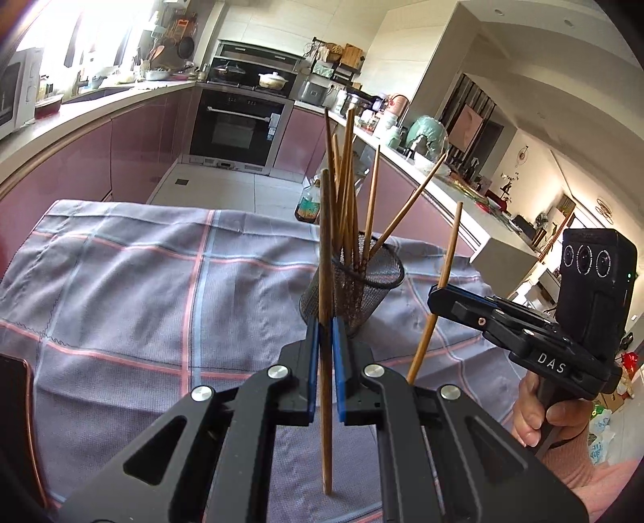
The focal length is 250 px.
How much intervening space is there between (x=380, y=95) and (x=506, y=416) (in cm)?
210.2

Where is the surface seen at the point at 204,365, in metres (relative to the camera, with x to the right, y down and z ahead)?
(-0.107, 0.093, 0.188)

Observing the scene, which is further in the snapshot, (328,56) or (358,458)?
(328,56)

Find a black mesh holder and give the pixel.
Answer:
[354,289]

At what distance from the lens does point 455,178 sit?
136.6cm

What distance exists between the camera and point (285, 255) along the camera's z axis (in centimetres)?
34.6

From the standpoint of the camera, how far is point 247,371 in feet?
0.665

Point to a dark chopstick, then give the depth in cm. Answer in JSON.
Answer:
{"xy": [325, 249], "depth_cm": 12.4}

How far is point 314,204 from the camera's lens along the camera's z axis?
1794 mm

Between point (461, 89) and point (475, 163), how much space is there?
137.7 cm

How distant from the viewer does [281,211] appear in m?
1.885

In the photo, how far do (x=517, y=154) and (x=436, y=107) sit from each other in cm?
346.4

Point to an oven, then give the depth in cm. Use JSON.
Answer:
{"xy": [237, 125], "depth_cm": 186.7}

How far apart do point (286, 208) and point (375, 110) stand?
1.080 m

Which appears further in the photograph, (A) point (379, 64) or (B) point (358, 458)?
(A) point (379, 64)

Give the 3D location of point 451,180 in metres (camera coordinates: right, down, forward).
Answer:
(0.704, -0.442, 1.199)

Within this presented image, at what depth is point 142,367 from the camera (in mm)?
156

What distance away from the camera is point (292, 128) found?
200.3cm

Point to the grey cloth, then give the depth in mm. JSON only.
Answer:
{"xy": [141, 273], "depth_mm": 222}

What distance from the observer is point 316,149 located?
219.9 centimetres
